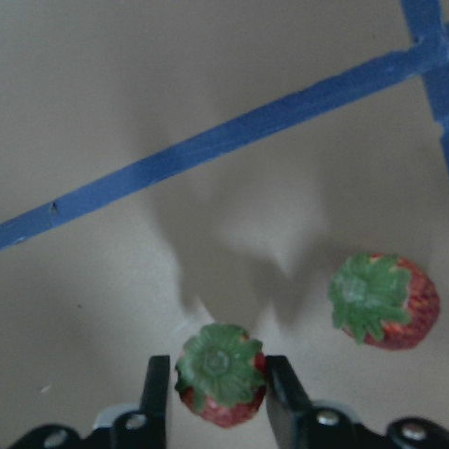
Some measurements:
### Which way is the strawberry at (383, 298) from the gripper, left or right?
Right.

